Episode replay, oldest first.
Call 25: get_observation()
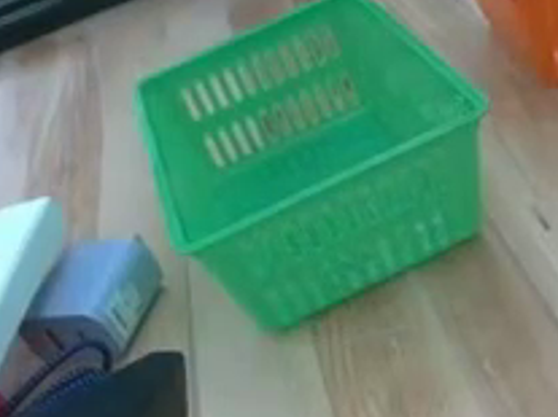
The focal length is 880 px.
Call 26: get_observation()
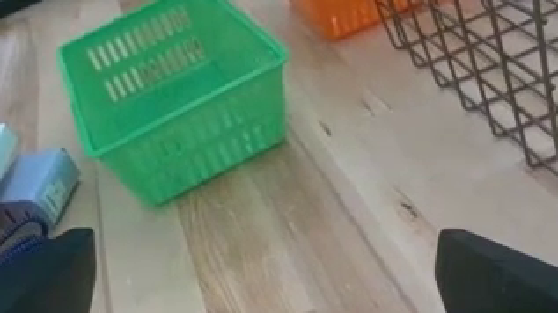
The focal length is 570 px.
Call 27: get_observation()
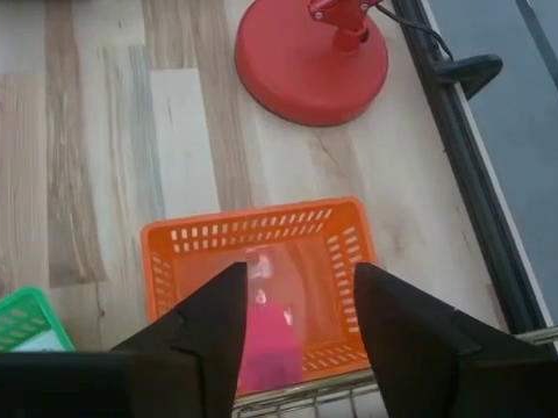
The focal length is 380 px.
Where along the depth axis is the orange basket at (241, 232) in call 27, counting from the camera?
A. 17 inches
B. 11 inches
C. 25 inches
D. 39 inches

B. 11 inches

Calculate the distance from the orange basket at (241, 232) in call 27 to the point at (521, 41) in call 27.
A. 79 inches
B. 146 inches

A. 79 inches

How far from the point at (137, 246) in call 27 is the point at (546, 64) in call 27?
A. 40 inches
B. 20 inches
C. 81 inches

C. 81 inches

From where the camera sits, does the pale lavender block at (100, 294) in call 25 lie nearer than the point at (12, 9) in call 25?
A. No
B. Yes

B. Yes

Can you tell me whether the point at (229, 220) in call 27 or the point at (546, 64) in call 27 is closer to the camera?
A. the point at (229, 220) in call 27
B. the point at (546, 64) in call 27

A. the point at (229, 220) in call 27

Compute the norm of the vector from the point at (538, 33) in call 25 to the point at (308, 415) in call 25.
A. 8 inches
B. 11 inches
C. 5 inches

A. 8 inches

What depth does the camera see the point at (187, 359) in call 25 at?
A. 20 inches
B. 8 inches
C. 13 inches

C. 13 inches

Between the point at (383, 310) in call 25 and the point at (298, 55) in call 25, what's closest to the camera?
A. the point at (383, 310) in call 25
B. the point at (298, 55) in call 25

A. the point at (383, 310) in call 25

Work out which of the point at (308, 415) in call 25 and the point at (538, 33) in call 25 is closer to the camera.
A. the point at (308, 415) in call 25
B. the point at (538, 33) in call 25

A. the point at (308, 415) in call 25

